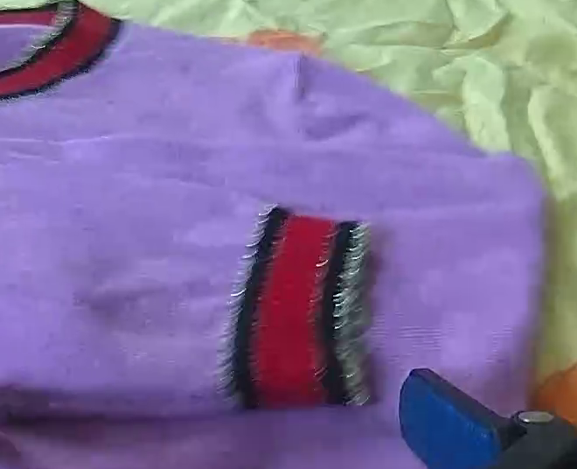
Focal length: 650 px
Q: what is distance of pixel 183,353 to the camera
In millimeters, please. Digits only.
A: 162
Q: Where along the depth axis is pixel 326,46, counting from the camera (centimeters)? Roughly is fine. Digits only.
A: 31
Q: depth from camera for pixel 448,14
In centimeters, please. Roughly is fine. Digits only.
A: 37
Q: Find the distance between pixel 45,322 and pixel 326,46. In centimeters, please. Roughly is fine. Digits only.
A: 21
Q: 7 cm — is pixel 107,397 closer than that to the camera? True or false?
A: false
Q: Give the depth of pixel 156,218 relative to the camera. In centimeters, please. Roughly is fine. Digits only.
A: 20
